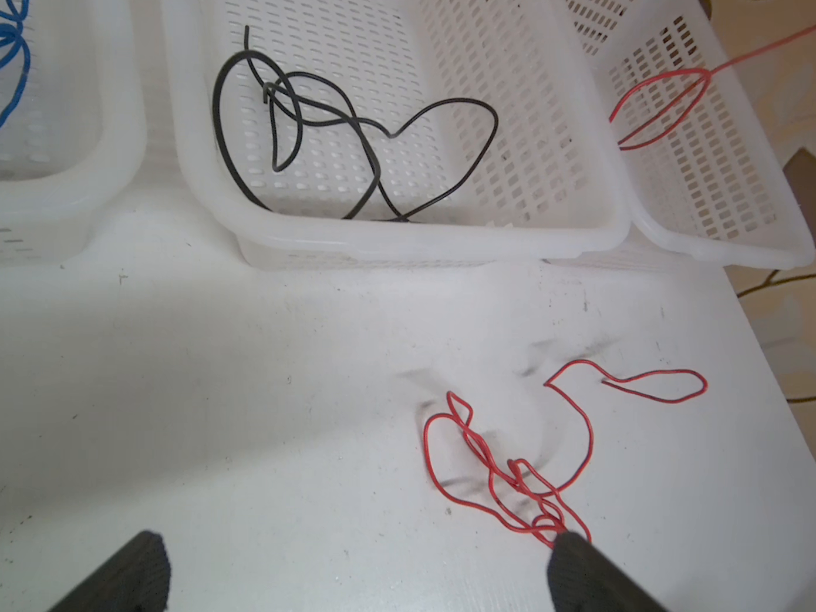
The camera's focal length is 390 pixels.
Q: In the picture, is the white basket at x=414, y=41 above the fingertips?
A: Yep.
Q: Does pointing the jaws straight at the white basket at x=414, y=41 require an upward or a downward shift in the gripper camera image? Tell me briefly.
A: Up, in the image.
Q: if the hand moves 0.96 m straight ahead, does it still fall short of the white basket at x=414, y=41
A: nope
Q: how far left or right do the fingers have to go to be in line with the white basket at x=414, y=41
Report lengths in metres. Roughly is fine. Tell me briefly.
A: 0.06 m right, more or less.
